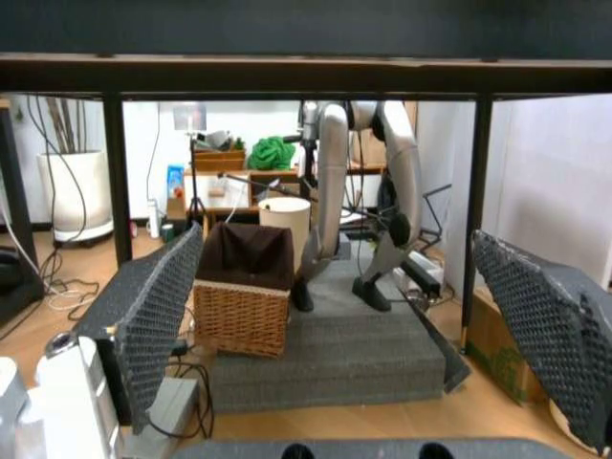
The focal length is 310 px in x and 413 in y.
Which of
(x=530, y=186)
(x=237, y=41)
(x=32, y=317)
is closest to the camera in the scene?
(x=237, y=41)

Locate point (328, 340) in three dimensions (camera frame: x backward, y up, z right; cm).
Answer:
(-109.3, -29.1, 9.0)

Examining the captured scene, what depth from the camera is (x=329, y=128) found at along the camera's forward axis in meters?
1.02

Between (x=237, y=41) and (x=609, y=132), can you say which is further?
(x=609, y=132)

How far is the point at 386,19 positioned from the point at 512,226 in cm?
126.1

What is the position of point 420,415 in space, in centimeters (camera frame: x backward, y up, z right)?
(-97.8, -44.1, 37.3)

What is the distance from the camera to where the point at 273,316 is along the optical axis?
992 mm

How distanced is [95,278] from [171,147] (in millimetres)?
1022

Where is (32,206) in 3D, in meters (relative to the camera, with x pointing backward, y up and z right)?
(-2.437, 0.149, -2.164)

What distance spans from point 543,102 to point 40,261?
2.78 metres

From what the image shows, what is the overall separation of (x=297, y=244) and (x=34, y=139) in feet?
7.73

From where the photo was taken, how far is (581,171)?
0.95 m

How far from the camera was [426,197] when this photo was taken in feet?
6.96

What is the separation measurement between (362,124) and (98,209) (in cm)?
202.4

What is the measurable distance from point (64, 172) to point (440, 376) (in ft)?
7.77

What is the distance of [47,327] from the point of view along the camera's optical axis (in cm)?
136.9

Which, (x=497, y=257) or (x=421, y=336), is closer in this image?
(x=497, y=257)

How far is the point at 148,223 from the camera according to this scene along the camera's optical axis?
2578 mm

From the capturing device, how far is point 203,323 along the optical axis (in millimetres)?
989

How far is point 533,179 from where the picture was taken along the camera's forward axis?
1123 mm

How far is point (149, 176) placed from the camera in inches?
99.39

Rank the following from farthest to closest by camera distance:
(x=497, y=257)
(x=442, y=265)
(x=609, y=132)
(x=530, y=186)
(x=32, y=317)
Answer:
(x=442, y=265) > (x=32, y=317) > (x=530, y=186) > (x=609, y=132) > (x=497, y=257)

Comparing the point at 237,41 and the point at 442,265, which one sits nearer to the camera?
the point at 237,41
